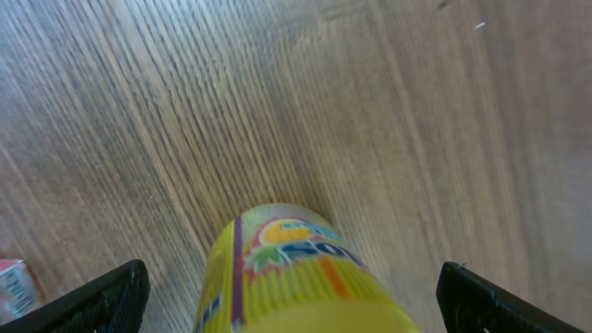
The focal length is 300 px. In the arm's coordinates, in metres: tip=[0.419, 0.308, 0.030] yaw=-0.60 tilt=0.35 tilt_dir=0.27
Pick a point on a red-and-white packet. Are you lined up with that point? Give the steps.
Red-and-white packet: at (21, 300)
Going straight down, the gripper lands at: (272, 229)
Gap right in the image ≈ -0.095 m
Gap up in the image ≈ -0.018 m
Image right, in the arm's axes = (cos(yaw), sin(yaw)) = (cos(-0.60), sin(-0.60)) = (0.825, -0.565)
Image up, in the arm's axes = (-sin(yaw), cos(yaw)) = (0.565, 0.825)
Move = gap right · image right + gap up · image up = -0.095 · (0.825, -0.565) + (-0.018) · (0.565, 0.825) = (-0.089, 0.039) m
New position = tip + move = (0.419, 0.308) + (-0.089, 0.039) = (0.330, 0.347) m
Distance to move = √((-0.089)² + 0.039²) = 0.097 m
Lined up (within 0.02 m)? 0.097 ≥ 0.02, so no
